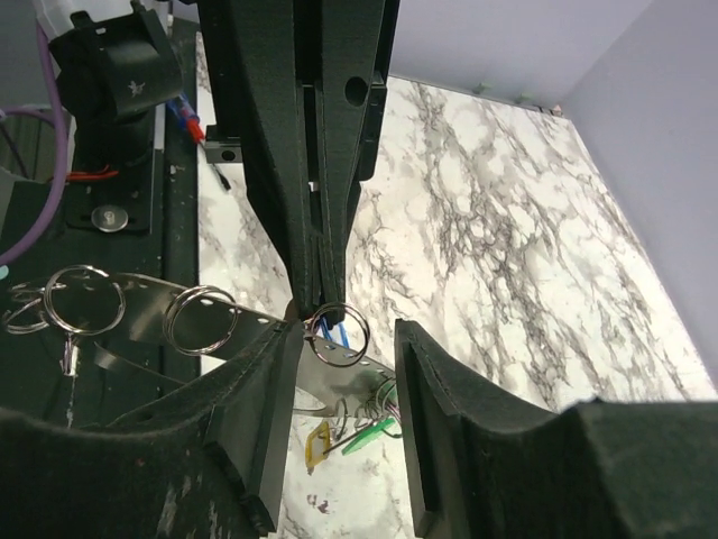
Q1. Is the spot at pixel (430, 298) more in the foreground than the spot at pixel (236, 73)? Write 1 for yes and 0 for no.
A1. 0

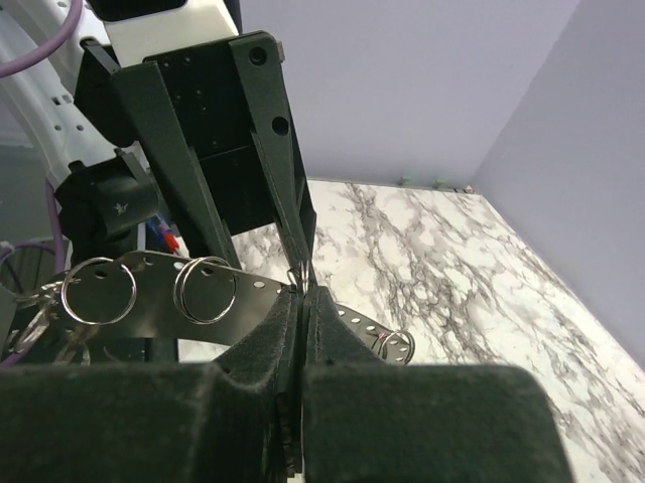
Q2. Is the spot at pixel (447, 60) more in the foreground than the spot at pixel (399, 178)? Write 1 for yes and 0 for no.
A2. 1

